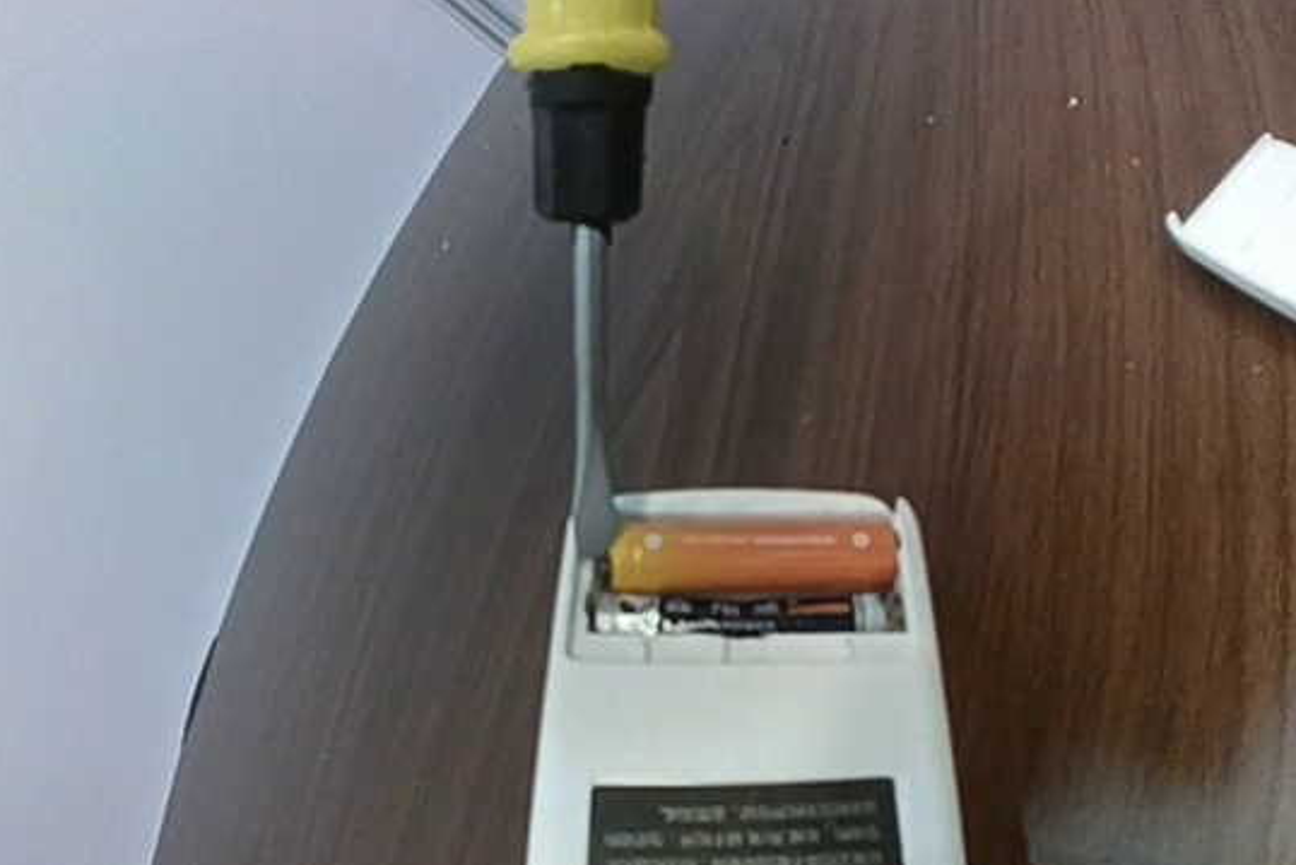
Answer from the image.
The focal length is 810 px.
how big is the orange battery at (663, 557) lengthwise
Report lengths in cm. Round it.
About 4 centimeters
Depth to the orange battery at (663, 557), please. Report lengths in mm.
About 117 millimeters
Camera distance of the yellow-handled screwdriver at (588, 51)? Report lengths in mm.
About 76 millimeters
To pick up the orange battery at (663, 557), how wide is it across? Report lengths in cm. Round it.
About 1 centimeter
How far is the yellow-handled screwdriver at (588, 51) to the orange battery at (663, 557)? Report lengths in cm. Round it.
About 7 centimeters
